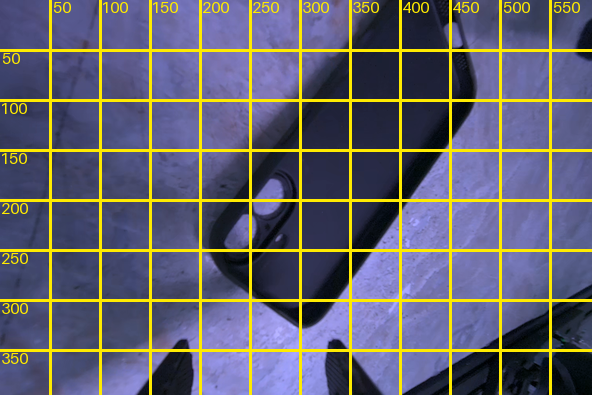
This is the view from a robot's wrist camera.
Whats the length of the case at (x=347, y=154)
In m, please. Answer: ~0.159 metres
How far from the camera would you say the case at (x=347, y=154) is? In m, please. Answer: ~0.122 metres
